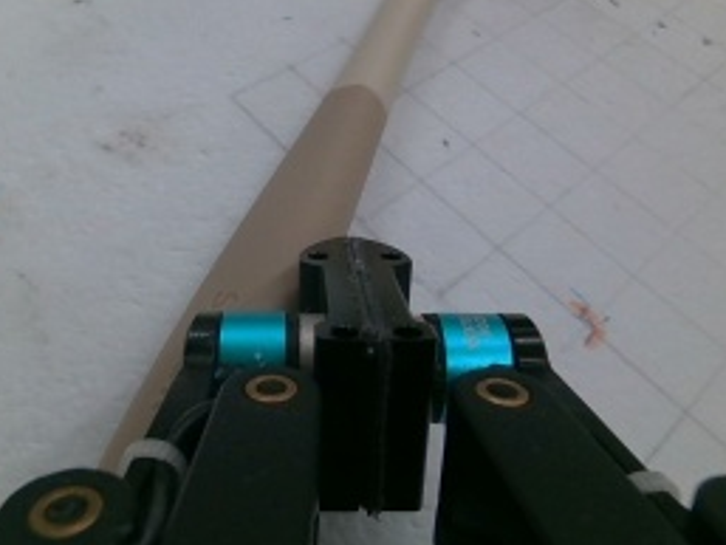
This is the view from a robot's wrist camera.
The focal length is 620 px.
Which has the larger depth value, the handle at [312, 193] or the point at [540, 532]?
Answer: As for the handle at [312, 193] and the point at [540, 532], the farther away is the handle at [312, 193].
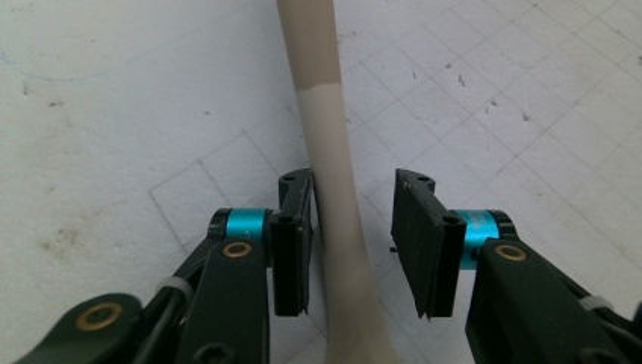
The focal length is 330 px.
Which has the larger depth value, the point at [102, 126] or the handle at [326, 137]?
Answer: As for the point at [102, 126] and the handle at [326, 137], the farther away is the point at [102, 126].
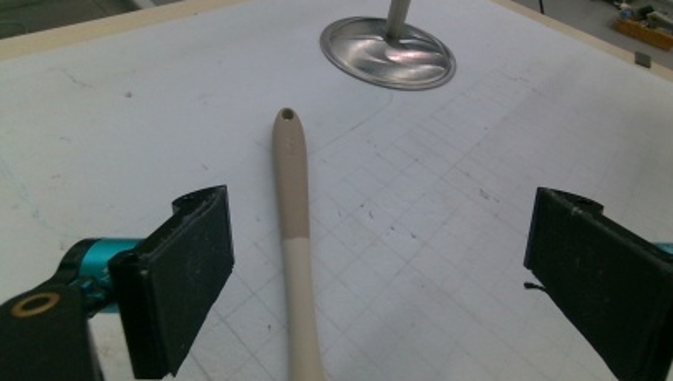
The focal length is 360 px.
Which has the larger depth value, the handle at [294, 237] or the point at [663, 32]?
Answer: As for the handle at [294, 237] and the point at [663, 32], the farther away is the point at [663, 32].
